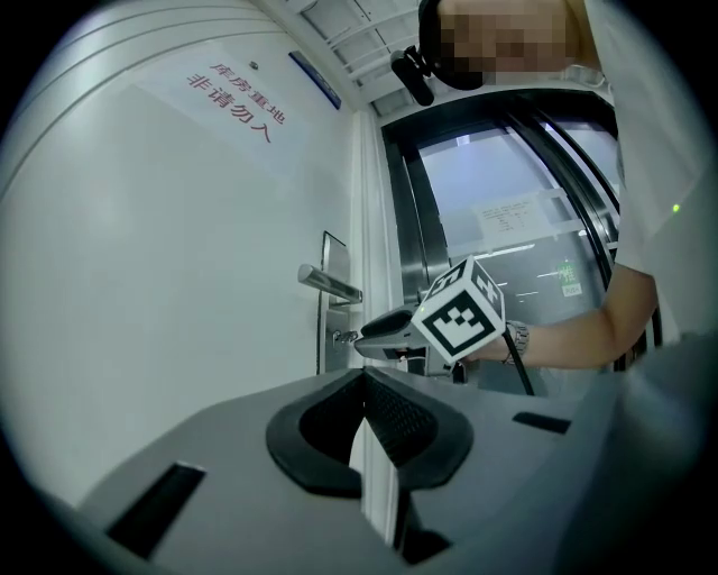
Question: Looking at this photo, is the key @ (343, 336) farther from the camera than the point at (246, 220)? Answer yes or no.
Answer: Yes.

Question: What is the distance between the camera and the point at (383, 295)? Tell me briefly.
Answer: Roughly 15.5 inches.

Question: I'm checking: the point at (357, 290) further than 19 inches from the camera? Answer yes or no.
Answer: No.

